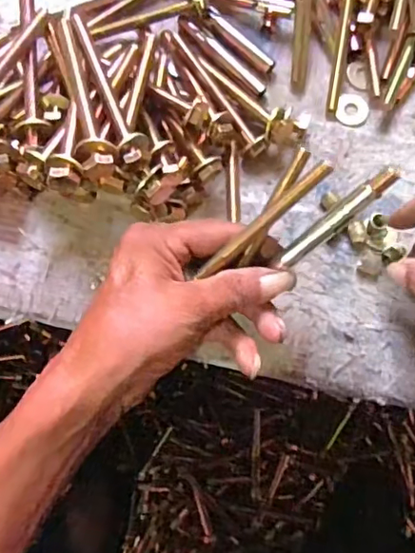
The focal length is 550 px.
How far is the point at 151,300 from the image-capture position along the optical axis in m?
0.273

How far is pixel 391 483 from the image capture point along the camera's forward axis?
29.13 inches

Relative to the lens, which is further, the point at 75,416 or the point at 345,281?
the point at 345,281

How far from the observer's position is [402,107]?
1.343ft

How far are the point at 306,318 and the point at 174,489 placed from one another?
40.9 cm

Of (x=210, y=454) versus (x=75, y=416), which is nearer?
(x=75, y=416)

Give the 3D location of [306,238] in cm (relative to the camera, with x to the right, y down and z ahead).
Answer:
(5.4, -2.0, 30.1)

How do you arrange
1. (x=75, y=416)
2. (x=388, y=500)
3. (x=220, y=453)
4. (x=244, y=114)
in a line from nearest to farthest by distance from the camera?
(x=75, y=416) < (x=244, y=114) < (x=220, y=453) < (x=388, y=500)

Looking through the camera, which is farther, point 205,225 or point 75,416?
point 205,225

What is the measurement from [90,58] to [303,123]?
0.148 metres

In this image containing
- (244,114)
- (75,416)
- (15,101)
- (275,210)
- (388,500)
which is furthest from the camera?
(388,500)

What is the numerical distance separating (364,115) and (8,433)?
0.319 metres

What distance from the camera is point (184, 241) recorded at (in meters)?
0.297

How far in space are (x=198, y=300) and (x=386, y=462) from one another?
1.897 feet

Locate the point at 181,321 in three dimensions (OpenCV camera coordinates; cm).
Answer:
(-1.3, 2.2, 27.1)

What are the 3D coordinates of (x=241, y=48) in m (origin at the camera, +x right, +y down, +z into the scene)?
(0.025, -0.168, 0.407)

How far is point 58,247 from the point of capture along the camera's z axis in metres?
0.371

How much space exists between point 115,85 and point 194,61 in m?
0.083

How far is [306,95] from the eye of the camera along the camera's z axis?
0.409m

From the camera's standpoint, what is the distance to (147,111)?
37.7cm

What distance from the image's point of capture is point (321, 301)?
372mm

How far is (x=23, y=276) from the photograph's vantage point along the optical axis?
0.365 meters

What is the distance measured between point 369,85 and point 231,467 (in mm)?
459
